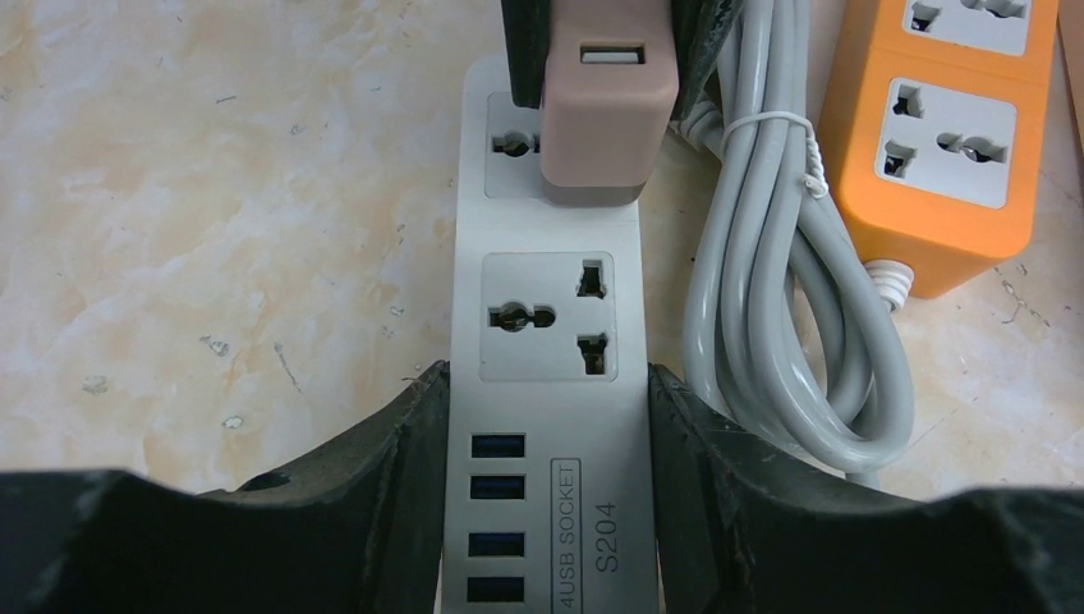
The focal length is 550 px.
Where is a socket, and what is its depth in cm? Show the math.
Location: (547, 493)
Edges: (451, 335), (644, 335)
Span in pixels = 644 − 451 = 193 px
Actual span ≈ 4.7 cm
Depth = focal length × actual span ÷ span in pixels = 550 × 4.7 ÷ 193 = 13.4 cm
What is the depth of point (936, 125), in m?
0.149
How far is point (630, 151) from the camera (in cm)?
11.7
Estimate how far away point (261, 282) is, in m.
0.177
